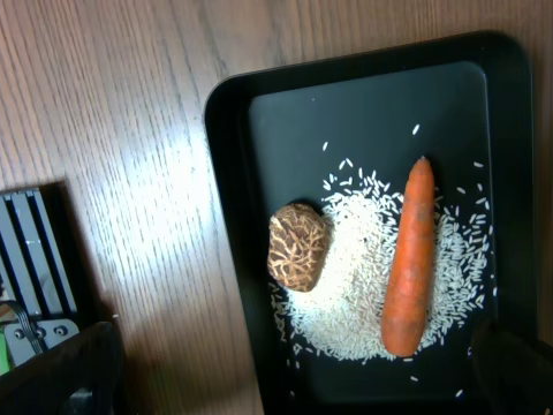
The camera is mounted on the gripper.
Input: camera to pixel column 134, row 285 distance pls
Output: Approximately 31.9 cm
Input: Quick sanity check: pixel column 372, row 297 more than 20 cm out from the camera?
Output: Yes
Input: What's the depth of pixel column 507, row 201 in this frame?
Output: Approximately 23.0 cm
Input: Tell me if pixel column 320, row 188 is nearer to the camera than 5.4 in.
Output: No
